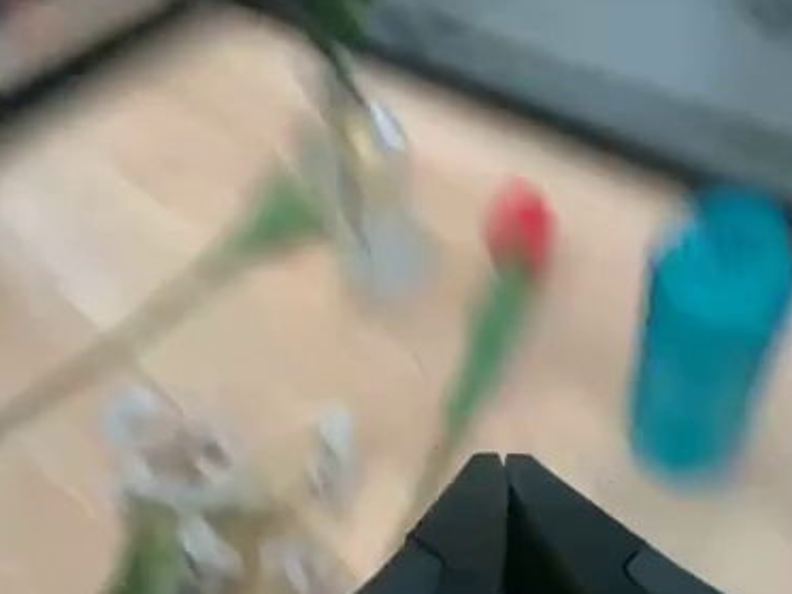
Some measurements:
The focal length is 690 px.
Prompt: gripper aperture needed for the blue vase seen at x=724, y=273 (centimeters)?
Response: About 4.6 centimeters.

